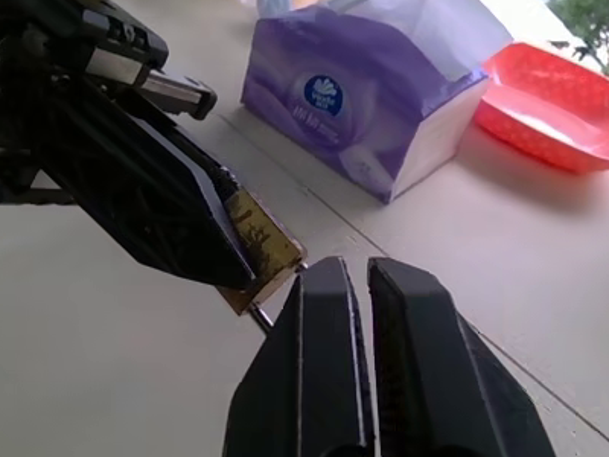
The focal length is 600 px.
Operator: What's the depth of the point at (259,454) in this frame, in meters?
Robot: Roughly 0.060 meters
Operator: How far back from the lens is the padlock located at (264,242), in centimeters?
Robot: Roughly 15.3 centimeters
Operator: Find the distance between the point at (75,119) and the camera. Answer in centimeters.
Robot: Roughly 15.4 centimeters
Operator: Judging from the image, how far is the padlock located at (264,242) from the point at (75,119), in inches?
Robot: Roughly 2.3 inches
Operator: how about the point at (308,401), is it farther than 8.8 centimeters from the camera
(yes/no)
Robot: No
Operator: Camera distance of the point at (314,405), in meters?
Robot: Roughly 0.063 meters
